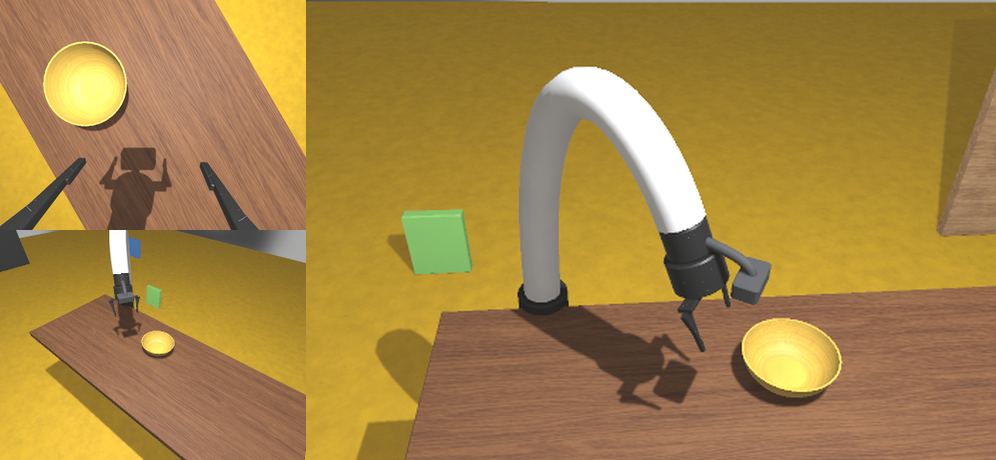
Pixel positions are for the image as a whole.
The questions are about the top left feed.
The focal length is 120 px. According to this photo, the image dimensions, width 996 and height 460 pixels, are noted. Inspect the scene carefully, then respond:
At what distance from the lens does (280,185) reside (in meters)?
0.26

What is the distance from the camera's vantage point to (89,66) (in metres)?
0.25

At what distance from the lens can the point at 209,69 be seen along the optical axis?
259 mm

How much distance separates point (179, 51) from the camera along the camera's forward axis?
0.26 metres

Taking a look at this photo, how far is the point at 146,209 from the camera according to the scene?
0.867ft

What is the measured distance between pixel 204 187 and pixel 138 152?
0.17 meters

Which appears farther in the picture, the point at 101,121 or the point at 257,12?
the point at 257,12

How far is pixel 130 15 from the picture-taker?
261 mm

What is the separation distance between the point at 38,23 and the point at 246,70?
18.95 inches

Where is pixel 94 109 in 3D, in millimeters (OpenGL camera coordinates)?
(-129, 13, -257)

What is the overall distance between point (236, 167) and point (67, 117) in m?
0.37

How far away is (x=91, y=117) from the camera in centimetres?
24.2

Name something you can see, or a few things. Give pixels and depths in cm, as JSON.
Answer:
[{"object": "bowl", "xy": [85, 84], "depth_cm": 26.0}]

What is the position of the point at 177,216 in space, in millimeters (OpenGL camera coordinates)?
(56, -229, -263)

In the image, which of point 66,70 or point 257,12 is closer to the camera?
point 66,70

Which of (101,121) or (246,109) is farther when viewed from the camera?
(246,109)

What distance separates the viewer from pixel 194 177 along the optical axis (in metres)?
0.26

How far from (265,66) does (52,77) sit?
129.3cm
